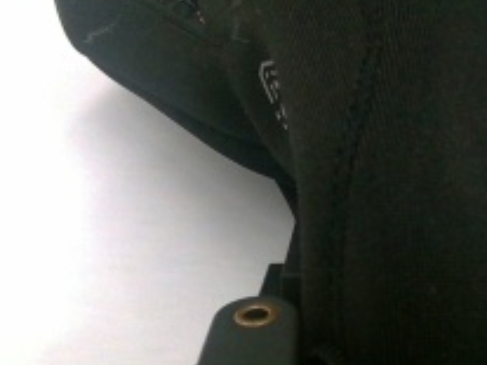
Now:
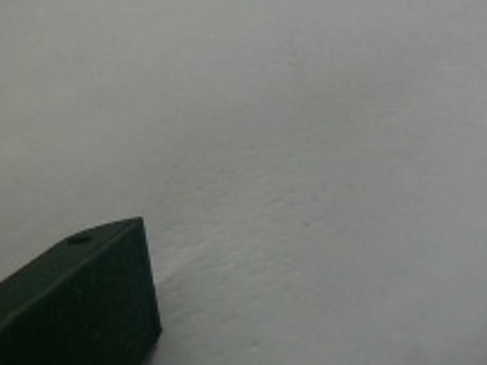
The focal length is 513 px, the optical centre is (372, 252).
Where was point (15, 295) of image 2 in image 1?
on the gripper
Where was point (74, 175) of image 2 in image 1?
out of view
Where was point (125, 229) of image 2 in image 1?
on the gripper
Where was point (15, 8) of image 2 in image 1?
out of view
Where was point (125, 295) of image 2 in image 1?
on the gripper
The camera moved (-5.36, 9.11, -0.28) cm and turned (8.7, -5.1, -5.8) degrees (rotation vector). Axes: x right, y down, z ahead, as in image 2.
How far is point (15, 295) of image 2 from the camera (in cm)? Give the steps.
In image 1: it moves with the camera, so can't triangulate
Depth by eye ~ 6.2 cm
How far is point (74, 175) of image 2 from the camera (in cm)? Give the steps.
In image 1: out of view, so can't triangulate
Depth by eye ~ 11.2 cm
